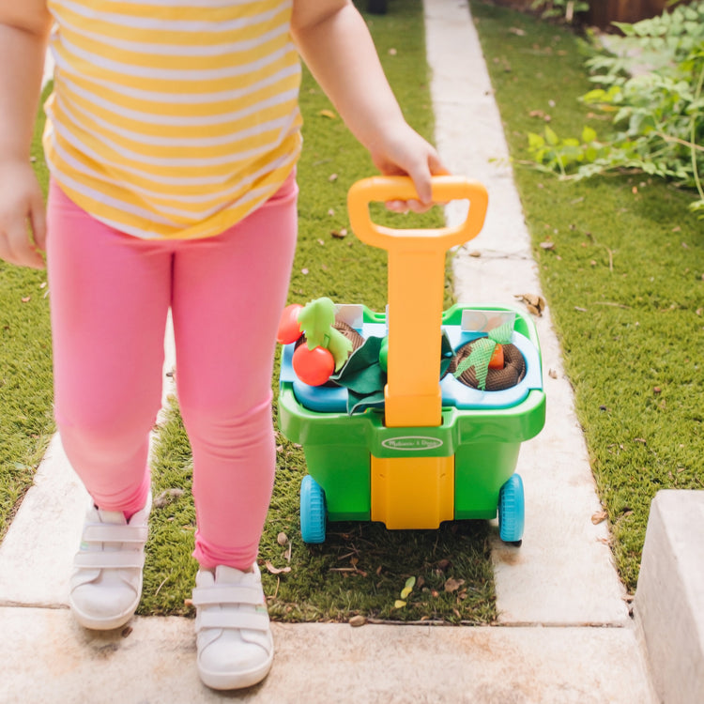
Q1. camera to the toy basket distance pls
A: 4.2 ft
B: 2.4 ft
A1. A

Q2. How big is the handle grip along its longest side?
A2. 0.4 ft

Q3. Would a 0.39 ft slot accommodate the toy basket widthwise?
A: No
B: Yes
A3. A

